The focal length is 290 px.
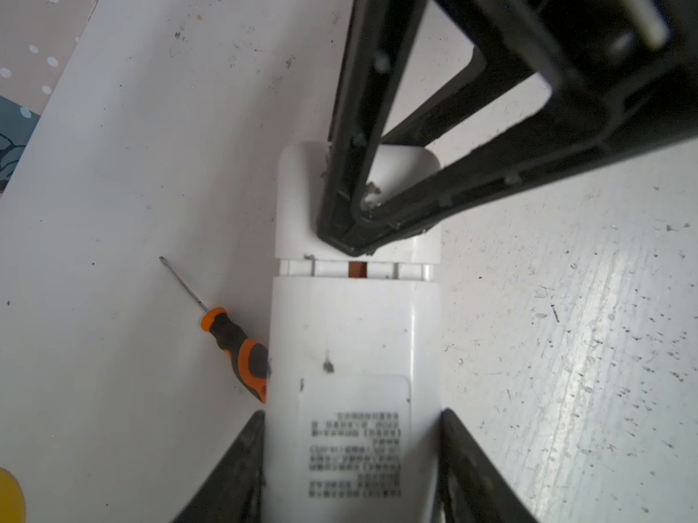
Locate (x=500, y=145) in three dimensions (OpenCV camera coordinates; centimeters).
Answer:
(3.3, -2.3, 6.2)

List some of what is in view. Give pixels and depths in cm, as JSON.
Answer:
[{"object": "remote", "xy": [356, 334], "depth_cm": 8.7}, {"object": "cover", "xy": [302, 204], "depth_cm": 9.1}]

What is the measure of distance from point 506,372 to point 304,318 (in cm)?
16.3

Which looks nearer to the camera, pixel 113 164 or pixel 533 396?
pixel 533 396

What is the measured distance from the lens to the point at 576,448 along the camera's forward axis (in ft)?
0.587

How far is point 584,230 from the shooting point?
19.3cm

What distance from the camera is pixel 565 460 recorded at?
0.179 meters

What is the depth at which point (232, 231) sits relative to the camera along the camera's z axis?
0.794ft

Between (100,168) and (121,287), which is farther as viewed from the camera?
(100,168)

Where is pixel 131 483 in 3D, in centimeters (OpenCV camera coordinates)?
(-16.6, 15.9, 23.0)

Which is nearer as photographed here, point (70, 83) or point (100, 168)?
point (100, 168)

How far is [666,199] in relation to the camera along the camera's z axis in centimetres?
18.6

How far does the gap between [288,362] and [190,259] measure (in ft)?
0.652

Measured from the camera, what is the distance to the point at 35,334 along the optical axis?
0.266 m

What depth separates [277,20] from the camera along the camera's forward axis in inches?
10.30

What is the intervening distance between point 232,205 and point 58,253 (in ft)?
0.582

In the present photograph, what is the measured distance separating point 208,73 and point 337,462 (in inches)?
12.24

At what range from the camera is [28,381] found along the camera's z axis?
0.260m
